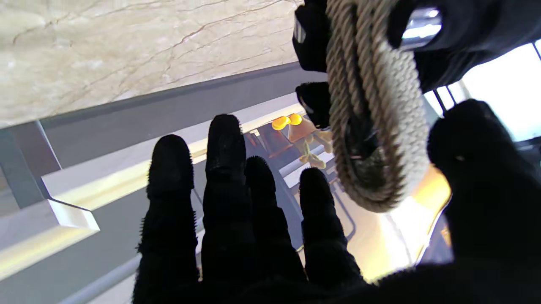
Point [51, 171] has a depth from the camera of 31.1 cm.
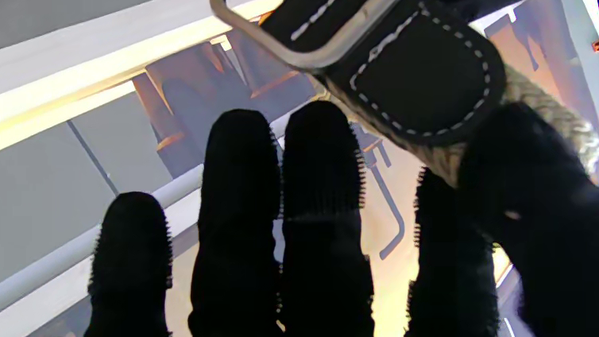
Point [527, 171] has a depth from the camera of 7.7 cm.
